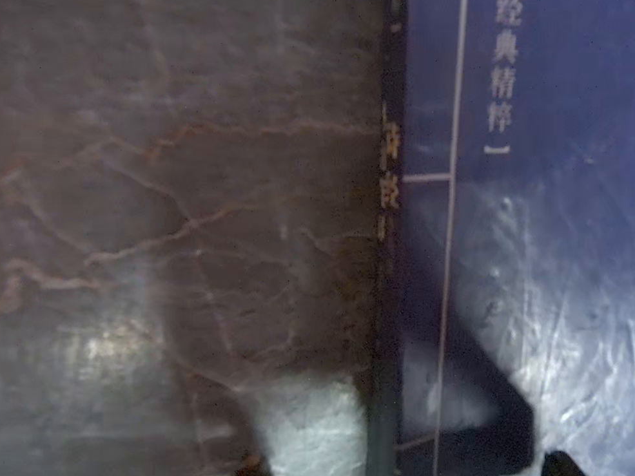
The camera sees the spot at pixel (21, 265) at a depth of 9.0 cm.
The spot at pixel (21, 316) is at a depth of 9.2 cm.
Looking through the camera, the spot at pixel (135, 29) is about 8.0 cm away.
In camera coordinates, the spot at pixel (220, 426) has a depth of 10.4 cm.
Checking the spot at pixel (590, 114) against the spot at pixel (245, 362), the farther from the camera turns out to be the spot at pixel (245, 362).
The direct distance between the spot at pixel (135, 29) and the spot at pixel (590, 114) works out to 7.8 cm.
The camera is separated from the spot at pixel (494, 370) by 8.2 cm.
